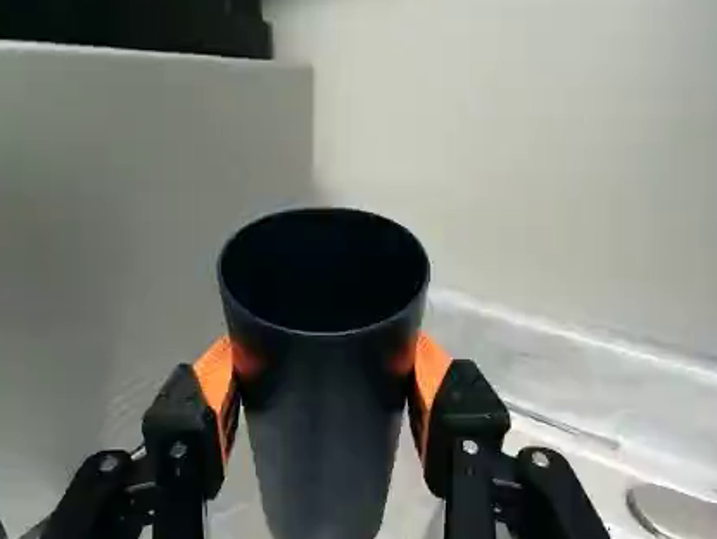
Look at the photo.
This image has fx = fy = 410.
| sensor-to-spot at (576, 151) distance | 39 cm. |
| the spot at (641, 431) depth value | 41 cm. |
| range the spot at (472, 161) to the spot at (626, 88) | 13 cm. |
| how much farther the spot at (626, 88) is than the spot at (230, 520) | 5 cm. |
